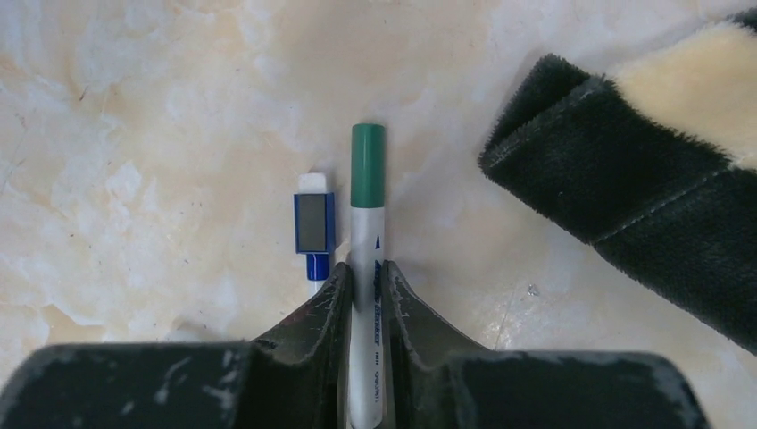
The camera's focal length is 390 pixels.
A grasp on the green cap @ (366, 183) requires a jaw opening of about 0.5 inches.
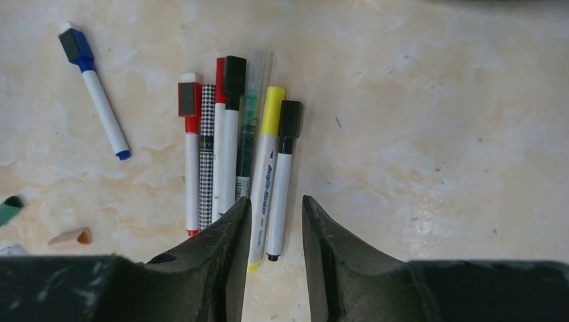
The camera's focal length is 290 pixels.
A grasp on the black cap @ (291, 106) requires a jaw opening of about 0.5 inches.
